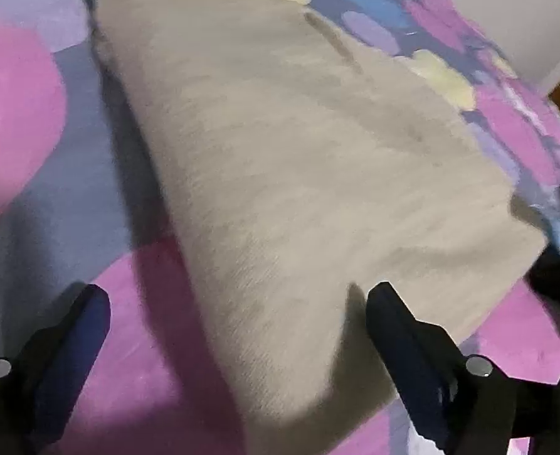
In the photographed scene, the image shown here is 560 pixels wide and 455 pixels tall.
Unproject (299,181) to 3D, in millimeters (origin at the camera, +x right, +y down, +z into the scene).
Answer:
(6, -14, 120)

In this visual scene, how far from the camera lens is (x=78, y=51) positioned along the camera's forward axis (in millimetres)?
166

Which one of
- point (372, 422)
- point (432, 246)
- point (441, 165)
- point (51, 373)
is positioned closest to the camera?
point (51, 373)

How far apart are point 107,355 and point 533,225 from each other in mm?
258

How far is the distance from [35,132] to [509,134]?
0.470 m

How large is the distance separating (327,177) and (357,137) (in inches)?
1.54

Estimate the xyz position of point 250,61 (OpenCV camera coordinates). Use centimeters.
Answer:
(-1.2, -7.3, 15.7)

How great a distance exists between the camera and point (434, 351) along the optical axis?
3.25 inches

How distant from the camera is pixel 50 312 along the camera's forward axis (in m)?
0.100

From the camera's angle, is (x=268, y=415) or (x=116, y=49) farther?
(x=116, y=49)

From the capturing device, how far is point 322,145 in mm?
141

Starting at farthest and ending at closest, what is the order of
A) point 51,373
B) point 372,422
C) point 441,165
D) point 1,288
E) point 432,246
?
point 441,165, point 432,246, point 372,422, point 1,288, point 51,373

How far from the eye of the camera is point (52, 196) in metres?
0.120

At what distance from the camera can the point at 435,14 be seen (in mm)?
588

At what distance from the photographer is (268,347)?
0.290 feet

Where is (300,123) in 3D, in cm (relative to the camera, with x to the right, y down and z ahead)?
(0.8, -3.9, 14.1)

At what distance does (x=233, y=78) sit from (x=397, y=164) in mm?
82

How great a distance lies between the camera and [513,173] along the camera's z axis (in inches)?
13.07

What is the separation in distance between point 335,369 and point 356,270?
0.035m

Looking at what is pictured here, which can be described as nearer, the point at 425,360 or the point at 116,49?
the point at 425,360

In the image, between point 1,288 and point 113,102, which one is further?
point 113,102

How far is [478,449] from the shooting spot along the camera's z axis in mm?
53
